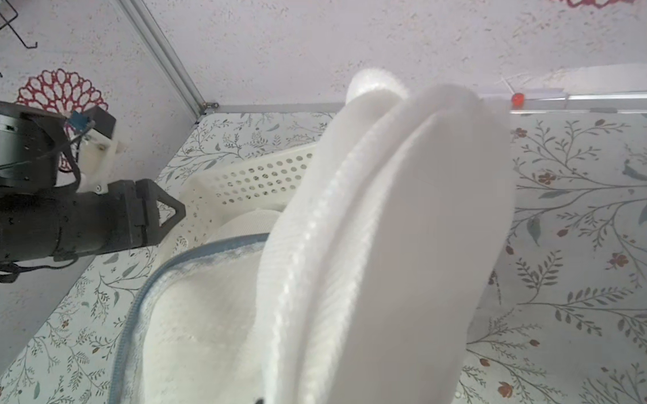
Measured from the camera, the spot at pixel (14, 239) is 28.3 cm away.
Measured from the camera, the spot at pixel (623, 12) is 46.7 cm away.
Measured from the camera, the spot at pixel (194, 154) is 75.7 cm away.
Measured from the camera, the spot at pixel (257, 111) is 77.6 cm away.
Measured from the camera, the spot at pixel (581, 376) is 33.2 cm away.
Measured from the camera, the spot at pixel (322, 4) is 58.9 cm away.
